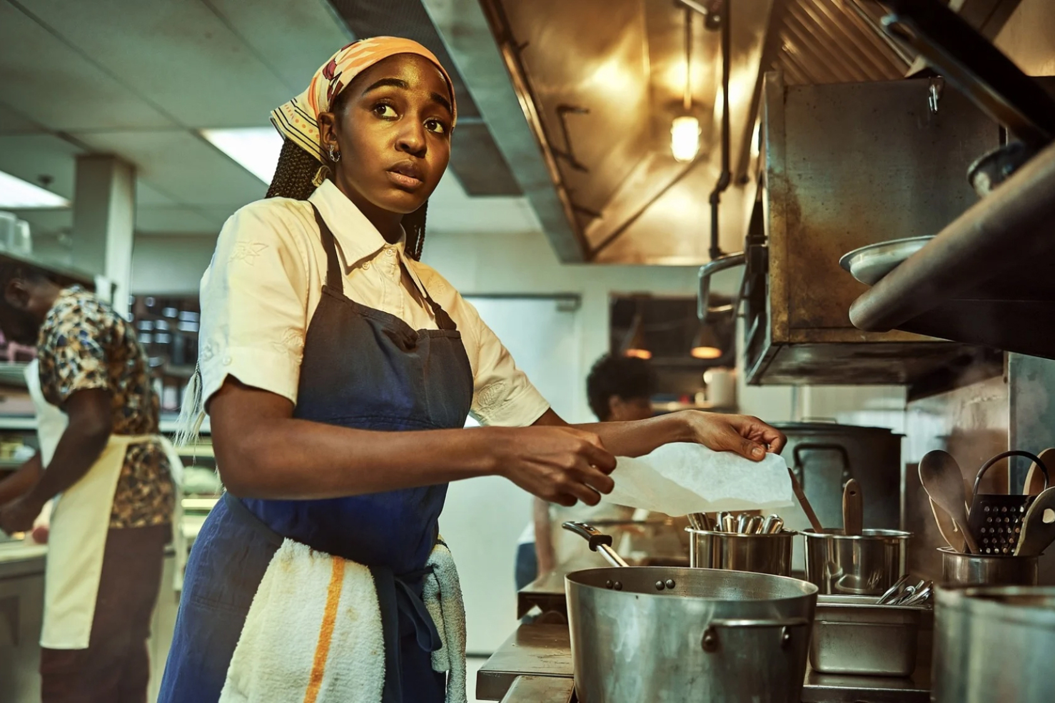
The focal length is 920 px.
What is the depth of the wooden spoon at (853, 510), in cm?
145.7
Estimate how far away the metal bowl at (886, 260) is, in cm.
107.4
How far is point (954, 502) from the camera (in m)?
1.319
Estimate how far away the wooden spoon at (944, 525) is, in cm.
137.6
